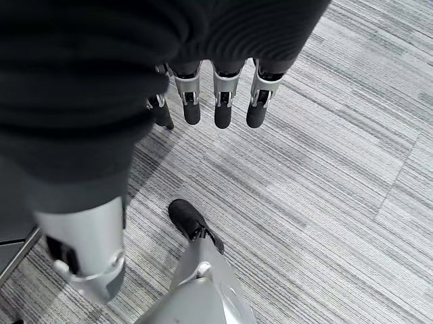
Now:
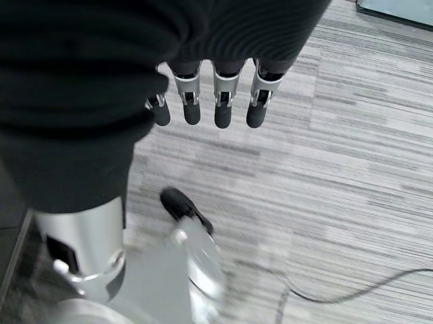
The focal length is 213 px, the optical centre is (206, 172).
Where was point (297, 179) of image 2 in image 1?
[338, 273]
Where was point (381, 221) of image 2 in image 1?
out of view
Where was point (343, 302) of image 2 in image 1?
out of view
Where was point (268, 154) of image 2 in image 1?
[315, 231]
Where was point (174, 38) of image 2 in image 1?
on the gripper
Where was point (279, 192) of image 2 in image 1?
[312, 279]
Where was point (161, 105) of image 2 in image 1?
on the gripper
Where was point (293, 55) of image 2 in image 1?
on the gripper
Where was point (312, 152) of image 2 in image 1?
[367, 248]
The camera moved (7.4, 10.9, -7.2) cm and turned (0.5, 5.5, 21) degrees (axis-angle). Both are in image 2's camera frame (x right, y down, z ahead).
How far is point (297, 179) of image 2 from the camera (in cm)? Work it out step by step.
Same point in image 1: (338, 273)
Lens distortion: small
Without the rotation = (338, 273) rotated by (-0.5, -5.5, -21) degrees = (337, 222)
Disparity in y = 222 − 179 = 43 px
Pixels from centre = 222 − 172 = 50 px
Depth = (focal length × move down − pixels from centre × move ahead) ÷ disparity = (213 × 10.9 − 50 × (-7.2)) ÷ 43 = (2321.7 − (-360)) ÷ 43 = 2681.7 ÷ 43 = 62.4 cm
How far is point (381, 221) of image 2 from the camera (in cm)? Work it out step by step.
Same point in image 1: out of view, so can't triangulate
Estimated depth ≈ 59.2 cm
